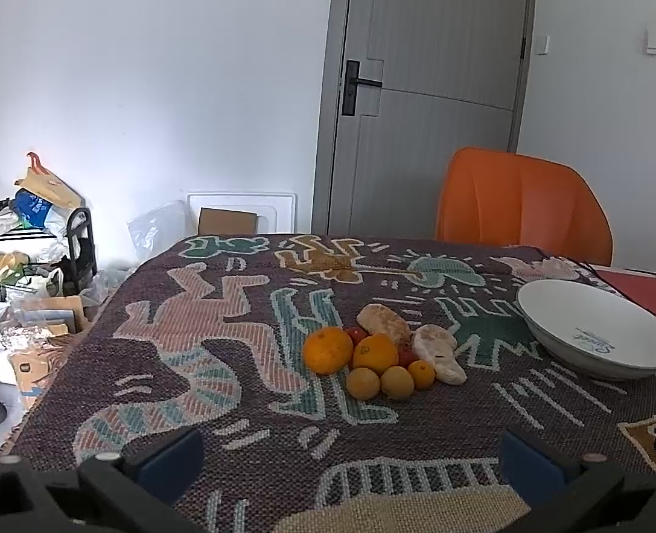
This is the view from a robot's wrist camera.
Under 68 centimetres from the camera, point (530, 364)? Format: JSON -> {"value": true}
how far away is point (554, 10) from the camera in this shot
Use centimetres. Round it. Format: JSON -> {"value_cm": 147}
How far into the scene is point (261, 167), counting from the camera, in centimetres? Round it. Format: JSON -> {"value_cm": 184}
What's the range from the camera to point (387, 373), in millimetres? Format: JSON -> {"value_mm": 343}
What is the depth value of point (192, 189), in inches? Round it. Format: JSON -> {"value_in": 73}
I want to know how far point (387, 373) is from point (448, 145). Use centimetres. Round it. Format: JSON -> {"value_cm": 171}
